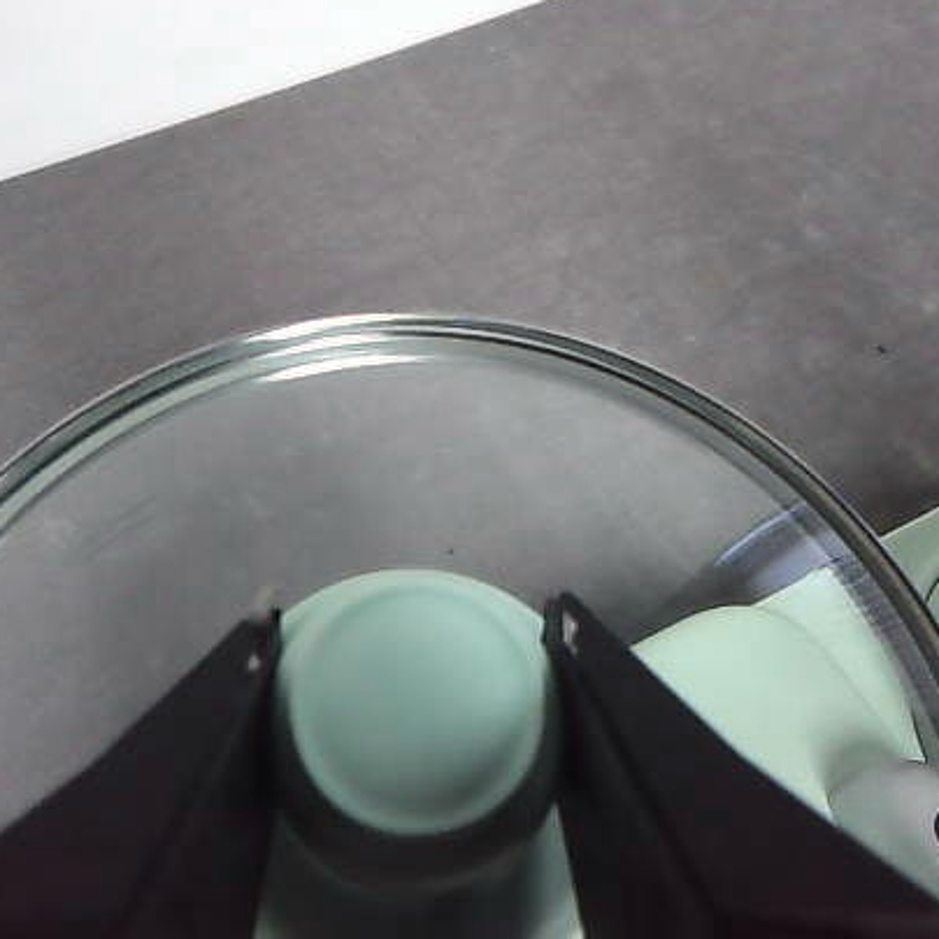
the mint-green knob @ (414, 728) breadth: 3cm.
